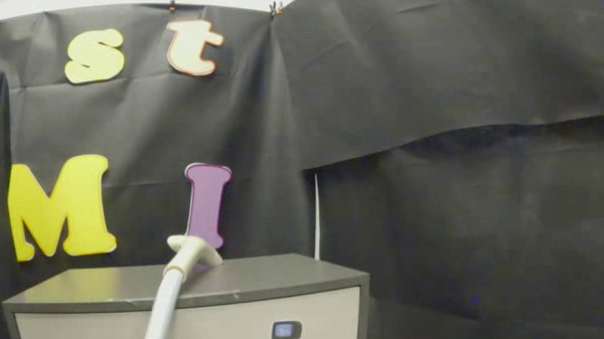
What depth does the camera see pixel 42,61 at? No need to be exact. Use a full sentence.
Relative to the camera, pixel 42,61 sits at a depth of 75 centimeters.
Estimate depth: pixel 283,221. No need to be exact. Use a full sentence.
The distance between the lens and pixel 283,221 is 103 centimeters.
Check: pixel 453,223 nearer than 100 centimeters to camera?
yep
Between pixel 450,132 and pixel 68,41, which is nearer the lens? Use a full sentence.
Of pixel 68,41 and pixel 450,132, nearest the camera position is pixel 450,132.
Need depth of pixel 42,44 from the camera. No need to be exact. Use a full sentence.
In camera coordinates, pixel 42,44 has a depth of 76 centimeters.
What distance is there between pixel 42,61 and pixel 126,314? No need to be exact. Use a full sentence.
The segment joining pixel 42,61 and pixel 126,314 has a length of 98 centimeters.
